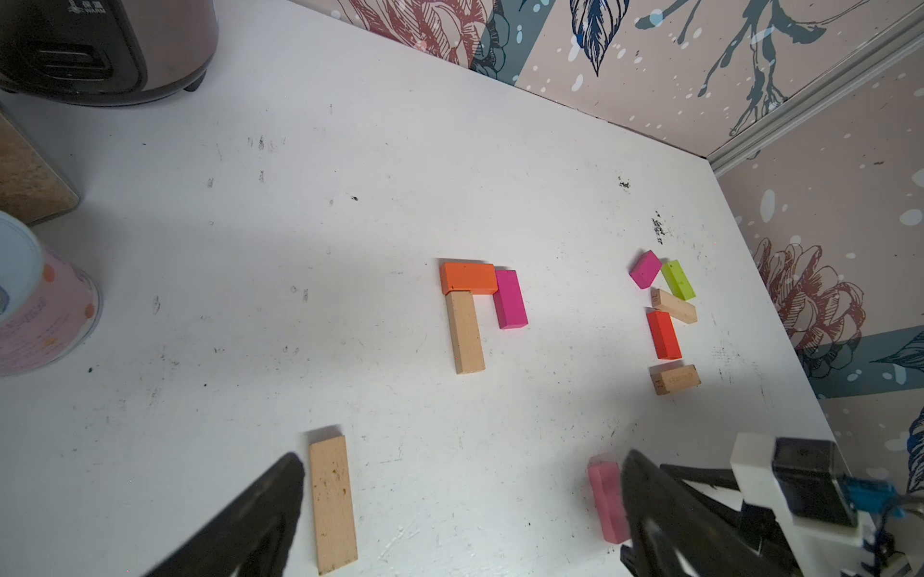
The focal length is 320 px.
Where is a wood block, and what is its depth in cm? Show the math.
Position in the image: (335, 530)
Edges: (313, 506), (351, 503)
Span in the image = √((351 - 313)² + (506 - 503)²) = 38 px
Real span ≈ 2.5 cm
Depth = focal length · real span / span in the image = 320 · 2.5 / 38 = 21.1 cm
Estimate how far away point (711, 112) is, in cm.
67.5
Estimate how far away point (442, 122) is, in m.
0.432
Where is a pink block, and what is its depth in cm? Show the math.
Position in the image: (508, 297)
Edges: (502, 270), (514, 327)
Span in the image = √((514 - 502)² + (327 - 270)²) = 58 px
Real span ≈ 6.0 cm
Depth = focal length · real span / span in the image = 320 · 6.0 / 58 = 33.1 cm
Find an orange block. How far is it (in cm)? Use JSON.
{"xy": [473, 277], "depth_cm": 34.1}
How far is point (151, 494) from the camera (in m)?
0.201
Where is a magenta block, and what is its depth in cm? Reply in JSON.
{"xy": [646, 269], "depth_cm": 47.6}
